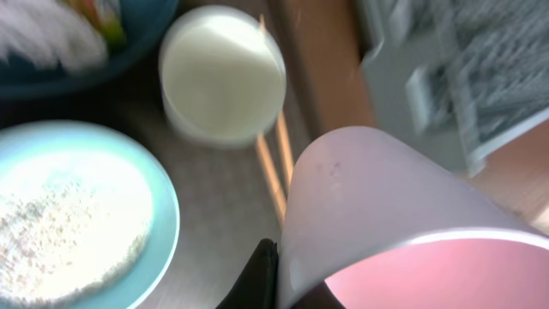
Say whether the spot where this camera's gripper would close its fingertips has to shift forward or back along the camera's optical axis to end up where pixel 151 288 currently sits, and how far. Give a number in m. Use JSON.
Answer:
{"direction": "forward", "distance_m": 0.077}

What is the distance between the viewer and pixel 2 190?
165mm

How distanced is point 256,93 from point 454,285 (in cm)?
16.1

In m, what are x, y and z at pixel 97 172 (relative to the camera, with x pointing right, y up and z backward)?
(-0.124, -0.012, -0.192)

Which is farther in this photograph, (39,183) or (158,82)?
(158,82)

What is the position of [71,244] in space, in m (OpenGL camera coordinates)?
(-0.134, -0.058, -0.180)

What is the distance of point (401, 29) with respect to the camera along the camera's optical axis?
0.917ft

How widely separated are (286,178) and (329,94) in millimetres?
110

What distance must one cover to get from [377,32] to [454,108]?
114 mm

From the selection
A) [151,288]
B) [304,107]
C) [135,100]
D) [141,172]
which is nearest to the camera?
[151,288]

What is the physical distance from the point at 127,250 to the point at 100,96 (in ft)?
0.38

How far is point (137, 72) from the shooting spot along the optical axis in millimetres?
220

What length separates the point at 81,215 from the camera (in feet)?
0.61

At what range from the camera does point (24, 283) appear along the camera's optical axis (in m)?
0.17

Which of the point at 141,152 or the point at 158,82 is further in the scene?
the point at 158,82

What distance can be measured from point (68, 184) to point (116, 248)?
0.05 meters

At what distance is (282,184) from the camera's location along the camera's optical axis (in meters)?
0.27

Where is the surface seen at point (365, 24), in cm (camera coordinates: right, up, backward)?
(10.0, 14.7, -31.1)

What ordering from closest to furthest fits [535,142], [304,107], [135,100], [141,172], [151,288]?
[151,288] → [141,172] → [135,100] → [304,107] → [535,142]

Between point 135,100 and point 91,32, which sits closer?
point 91,32

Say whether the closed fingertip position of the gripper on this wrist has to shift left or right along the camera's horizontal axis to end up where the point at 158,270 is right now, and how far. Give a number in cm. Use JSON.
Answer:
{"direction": "left", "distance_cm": 7.5}

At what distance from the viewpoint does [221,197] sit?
247 millimetres

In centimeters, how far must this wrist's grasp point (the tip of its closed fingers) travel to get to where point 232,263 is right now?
17.0

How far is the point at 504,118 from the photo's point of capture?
0.39 m

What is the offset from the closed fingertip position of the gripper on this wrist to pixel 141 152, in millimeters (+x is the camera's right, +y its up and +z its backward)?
(-83, 35, -77)

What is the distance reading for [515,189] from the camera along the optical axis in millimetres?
509
